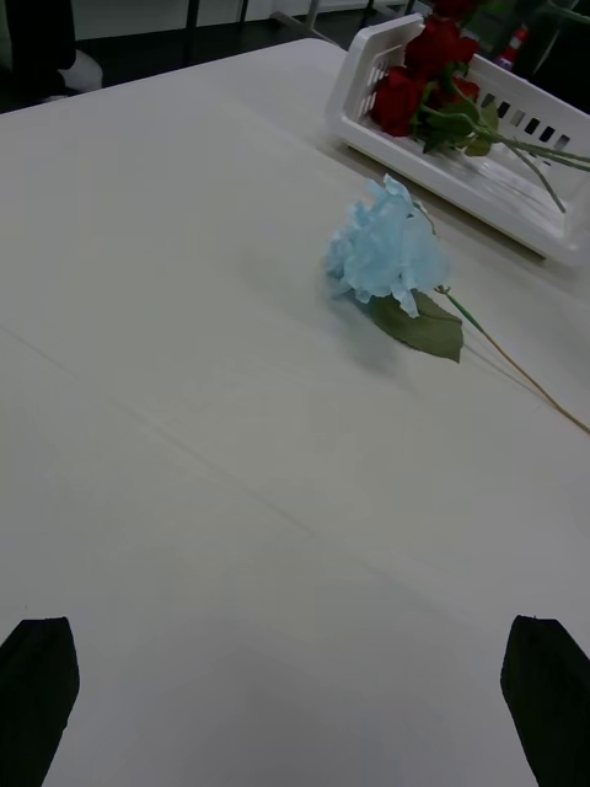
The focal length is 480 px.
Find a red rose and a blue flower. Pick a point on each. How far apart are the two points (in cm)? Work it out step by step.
Red rose: at (396, 100), depth ≈ 62.9 cm
Blue flower: at (392, 244), depth ≈ 37.7 cm
Difference in the image plane ≈ 27.6 cm
Depth difference = 62.9 - 37.7 = 25.2 cm
Total distance = √(difference in the image plane² + depth difference²) = √(27.6² + 25.2²) = 37.4 cm
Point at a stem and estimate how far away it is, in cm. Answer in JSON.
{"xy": [479, 328], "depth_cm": 45.2}
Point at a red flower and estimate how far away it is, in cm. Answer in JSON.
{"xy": [436, 44], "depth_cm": 62.4}
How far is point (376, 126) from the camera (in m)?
0.67
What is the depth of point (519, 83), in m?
0.68
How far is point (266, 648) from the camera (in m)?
0.23
